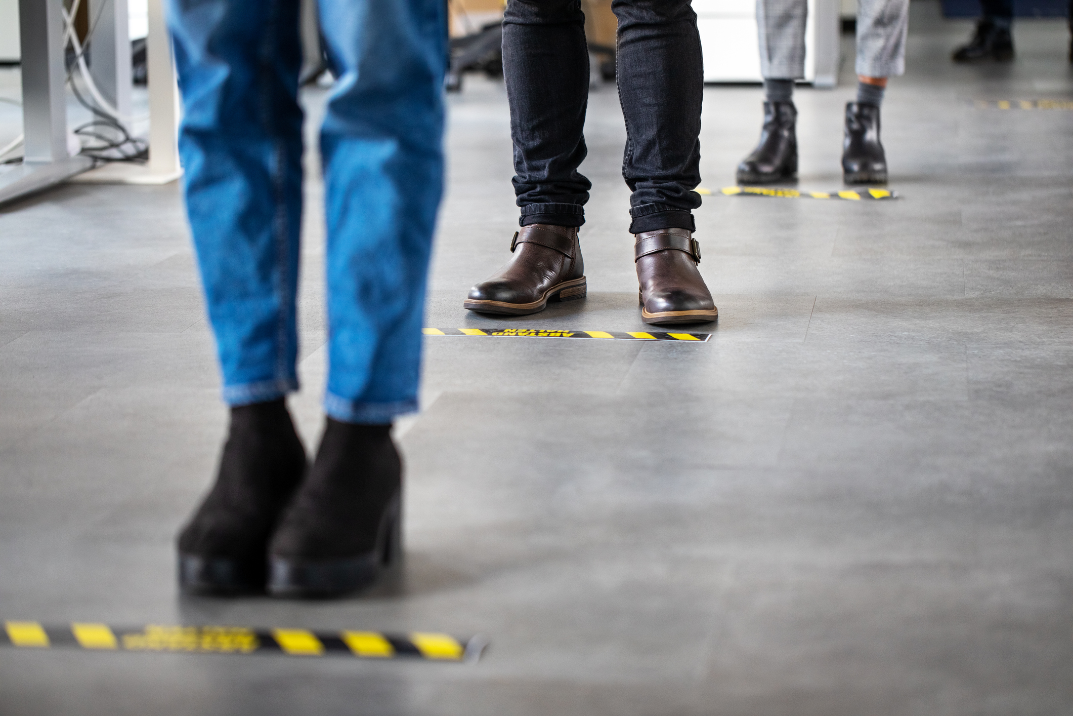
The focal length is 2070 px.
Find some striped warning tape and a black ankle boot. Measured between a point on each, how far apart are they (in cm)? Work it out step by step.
Striped warning tape: at (566, 333), depth ≈ 270.0 cm
Black ankle boot: at (243, 504), depth ≈ 182.2 cm
Gap in the image plane ≈ 33.9 cm
Depth gap = 270.0 − 182.2 = 87.8 cm
Total distance = √(gap in the image plane² + depth gap²) = √(33.9² + 87.8²) = 94.1 cm
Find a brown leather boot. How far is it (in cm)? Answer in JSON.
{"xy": [533, 273], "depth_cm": 280.3}
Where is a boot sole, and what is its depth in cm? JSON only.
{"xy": [339, 568], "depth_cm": 179.7}
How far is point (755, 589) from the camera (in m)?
1.82
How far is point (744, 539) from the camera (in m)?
1.93
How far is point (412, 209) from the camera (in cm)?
180.5
